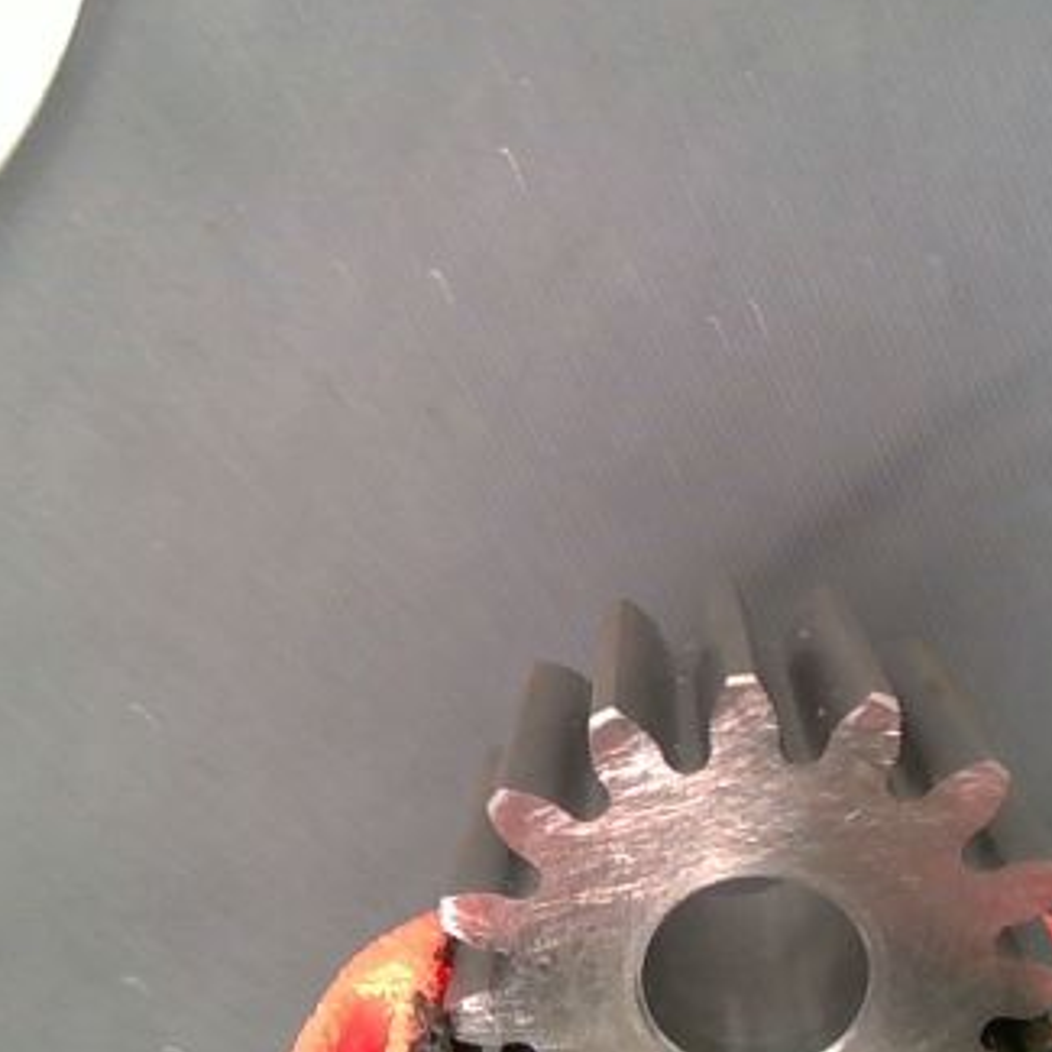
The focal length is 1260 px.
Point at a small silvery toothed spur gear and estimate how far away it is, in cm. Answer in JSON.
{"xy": [729, 1021], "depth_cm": 8.5}
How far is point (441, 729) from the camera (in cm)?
16.7
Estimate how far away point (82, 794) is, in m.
0.168
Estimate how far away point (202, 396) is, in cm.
15.6
